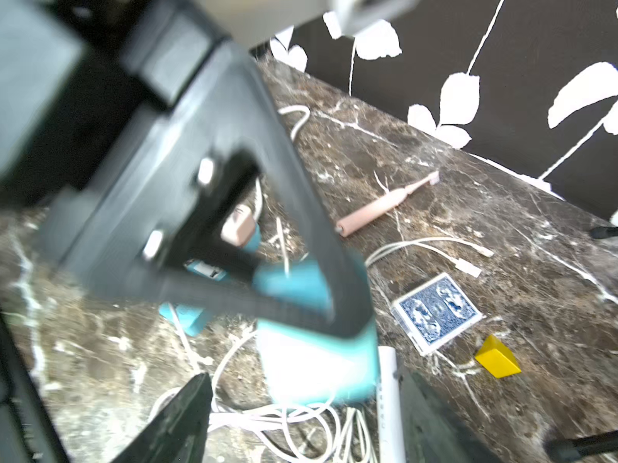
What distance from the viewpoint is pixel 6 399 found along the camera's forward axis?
264 millimetres

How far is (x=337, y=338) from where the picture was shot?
80mm

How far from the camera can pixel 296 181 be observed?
0.063 metres

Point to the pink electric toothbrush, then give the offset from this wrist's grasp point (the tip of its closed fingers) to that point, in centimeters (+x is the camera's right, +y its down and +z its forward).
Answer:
[379, 209], offset (11.3, -8.5, 32.3)

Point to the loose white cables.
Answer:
[266, 419]

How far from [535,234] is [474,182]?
122mm

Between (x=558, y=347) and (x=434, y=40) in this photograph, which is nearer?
(x=558, y=347)

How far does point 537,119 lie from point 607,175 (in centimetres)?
13.4

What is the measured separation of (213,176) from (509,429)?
1.257 ft

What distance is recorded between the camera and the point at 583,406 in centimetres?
29.4

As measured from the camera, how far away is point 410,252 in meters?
0.395

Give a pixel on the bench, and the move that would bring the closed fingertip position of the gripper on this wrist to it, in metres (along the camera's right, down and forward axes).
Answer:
(535, 240), offset (0.357, -0.039, 0.324)

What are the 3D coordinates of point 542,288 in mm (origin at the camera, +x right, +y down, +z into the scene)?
(328, 75, 373)

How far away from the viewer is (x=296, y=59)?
27.91 inches

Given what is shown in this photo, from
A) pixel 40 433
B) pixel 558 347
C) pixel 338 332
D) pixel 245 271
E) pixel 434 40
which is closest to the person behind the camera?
pixel 338 332

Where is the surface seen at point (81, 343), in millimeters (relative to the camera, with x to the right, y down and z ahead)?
(-274, 126, 300)

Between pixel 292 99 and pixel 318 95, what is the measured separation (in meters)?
0.064

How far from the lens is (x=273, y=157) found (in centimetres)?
6.0

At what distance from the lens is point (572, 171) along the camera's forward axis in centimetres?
46.5

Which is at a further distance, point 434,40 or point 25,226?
point 434,40

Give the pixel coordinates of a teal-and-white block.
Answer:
[315,353]
